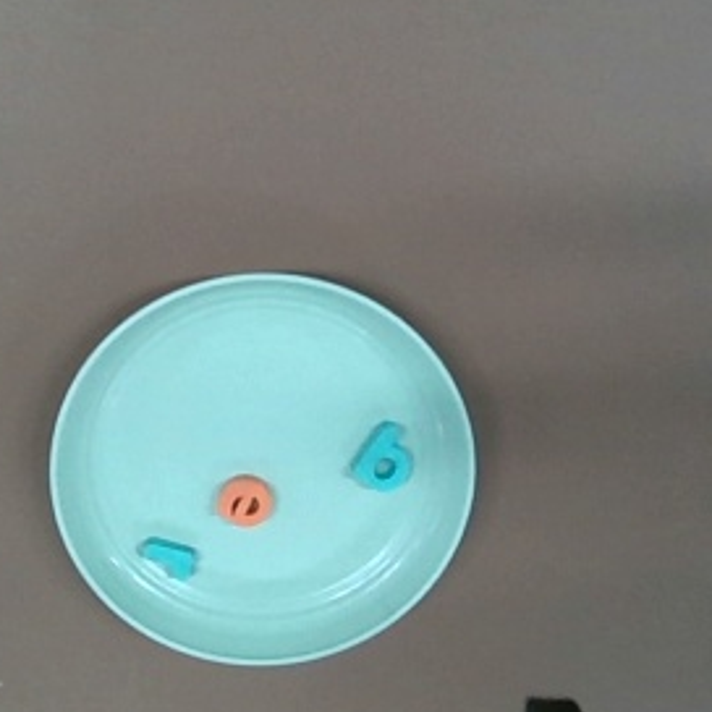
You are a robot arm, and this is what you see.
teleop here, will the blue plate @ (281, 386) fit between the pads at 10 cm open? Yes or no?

No

